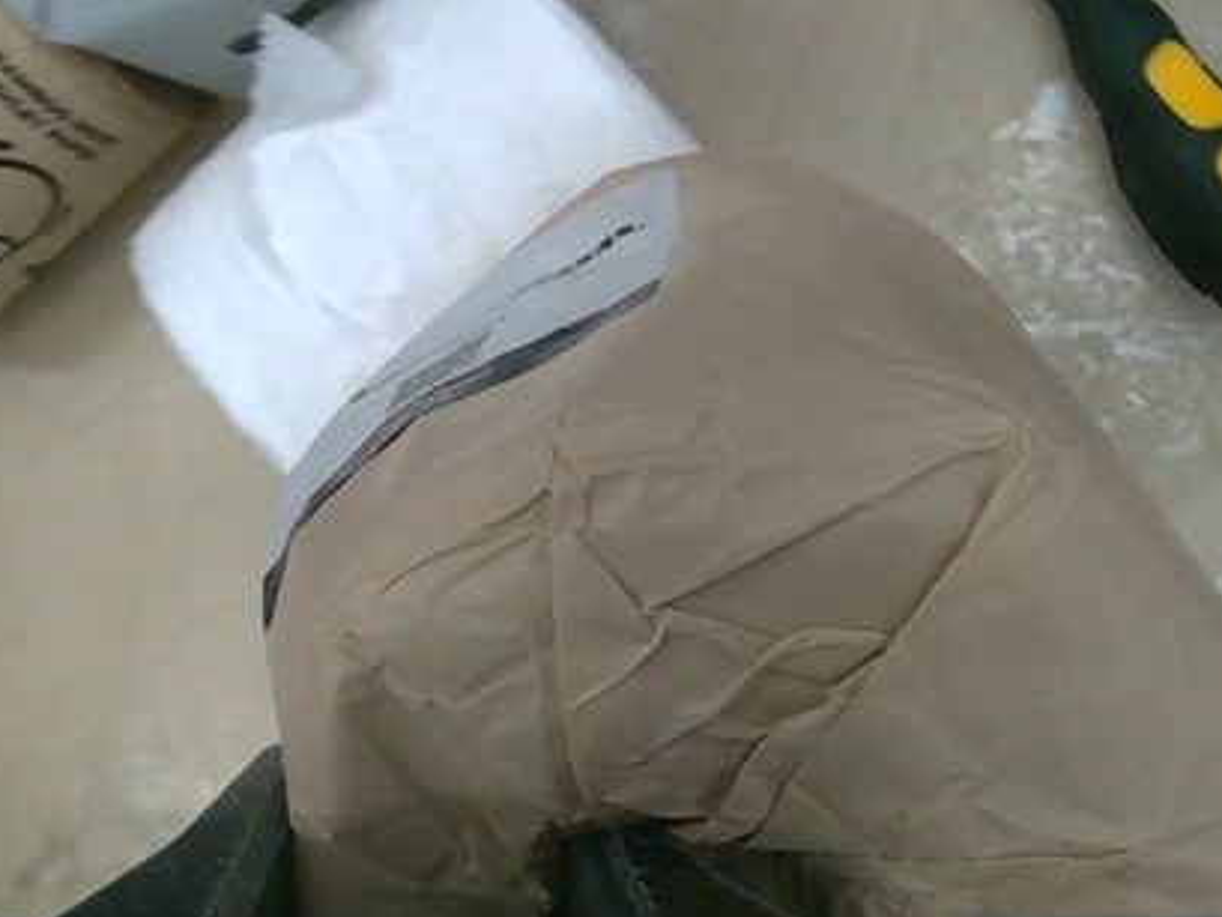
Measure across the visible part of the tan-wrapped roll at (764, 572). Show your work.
Real span ≈ 8.5 cm
Edges: (271, 643), (1161, 515)
Span in pixels = √((1161 − 271)² + (643 − 515)²) = 899 px
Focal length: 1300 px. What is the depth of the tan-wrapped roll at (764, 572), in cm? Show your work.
Depth = focal length × real span ÷ span in pixels = 1300 × 8.5 ÷ 899 = 12.3 cm
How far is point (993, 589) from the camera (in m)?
0.113
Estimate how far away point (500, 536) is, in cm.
11.7
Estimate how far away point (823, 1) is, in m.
0.322
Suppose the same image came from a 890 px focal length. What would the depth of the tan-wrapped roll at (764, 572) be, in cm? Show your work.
Depth = focal length × real span ÷ span in pixels = 890 × 8.5 ÷ 899 = 8.4 cm
